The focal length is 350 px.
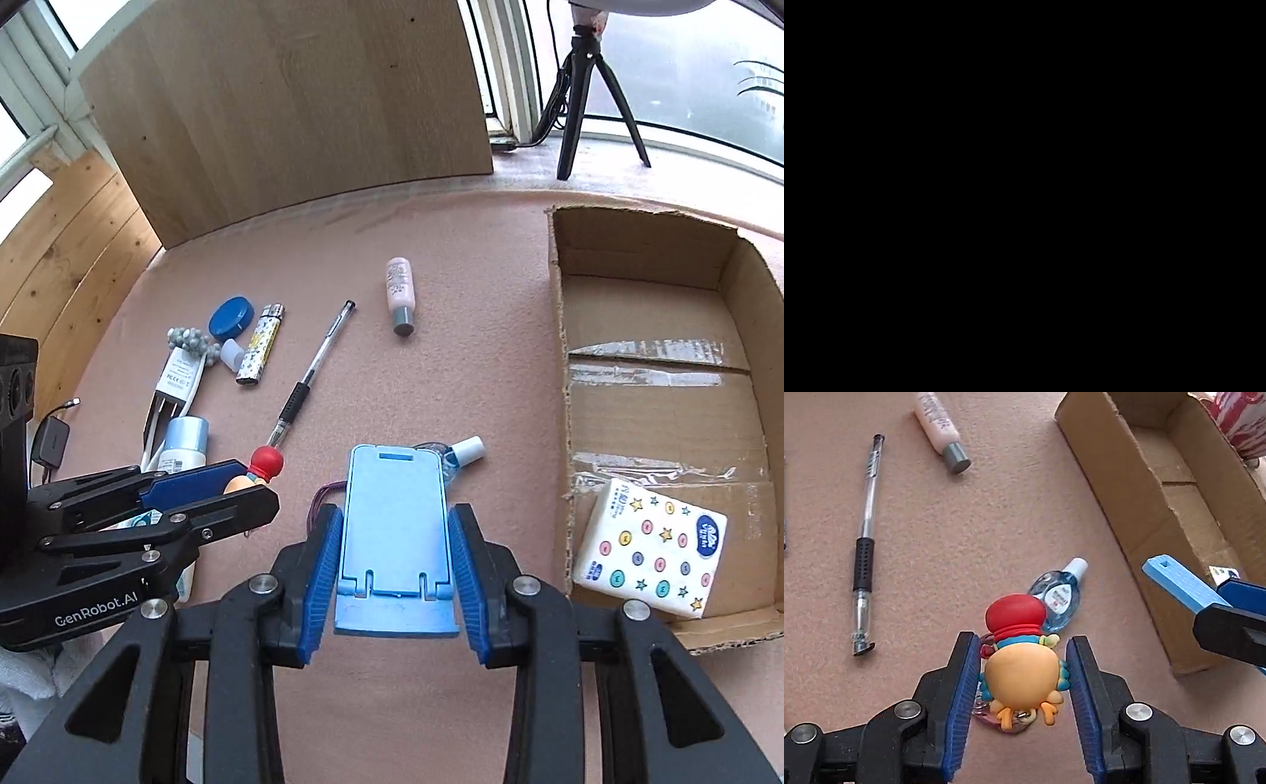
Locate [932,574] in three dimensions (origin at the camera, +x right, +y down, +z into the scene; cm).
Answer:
(-5.4, -0.7, 20.0)

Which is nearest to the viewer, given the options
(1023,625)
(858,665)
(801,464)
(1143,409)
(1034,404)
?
(1023,625)

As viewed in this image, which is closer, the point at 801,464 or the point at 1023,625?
the point at 1023,625

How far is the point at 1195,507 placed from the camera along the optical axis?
33.0 cm

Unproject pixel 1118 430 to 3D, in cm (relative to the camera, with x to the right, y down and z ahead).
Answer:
(6.9, -11.3, 23.1)

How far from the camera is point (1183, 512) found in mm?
316

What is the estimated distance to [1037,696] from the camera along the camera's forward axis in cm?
11.2

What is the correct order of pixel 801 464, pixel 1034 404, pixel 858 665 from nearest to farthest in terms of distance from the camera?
pixel 858 665 → pixel 801 464 → pixel 1034 404

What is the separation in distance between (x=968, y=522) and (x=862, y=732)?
166mm

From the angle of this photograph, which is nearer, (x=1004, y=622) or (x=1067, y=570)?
(x=1004, y=622)

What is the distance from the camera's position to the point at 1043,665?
0.372 ft

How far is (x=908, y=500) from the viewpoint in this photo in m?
0.210

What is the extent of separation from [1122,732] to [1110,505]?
0.698 ft

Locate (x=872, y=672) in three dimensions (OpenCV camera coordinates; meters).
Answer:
(-0.078, 0.045, 0.166)

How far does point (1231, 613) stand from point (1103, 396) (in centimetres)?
19.9

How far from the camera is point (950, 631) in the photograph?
19.2cm

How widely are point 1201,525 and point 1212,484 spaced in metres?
0.057

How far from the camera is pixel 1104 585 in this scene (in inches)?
9.68

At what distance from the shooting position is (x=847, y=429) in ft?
0.688

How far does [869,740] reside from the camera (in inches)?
2.68

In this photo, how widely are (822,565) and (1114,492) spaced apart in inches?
8.20

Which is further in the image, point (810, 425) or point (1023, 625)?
point (810, 425)

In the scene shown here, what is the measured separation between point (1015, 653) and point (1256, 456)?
1.763 ft
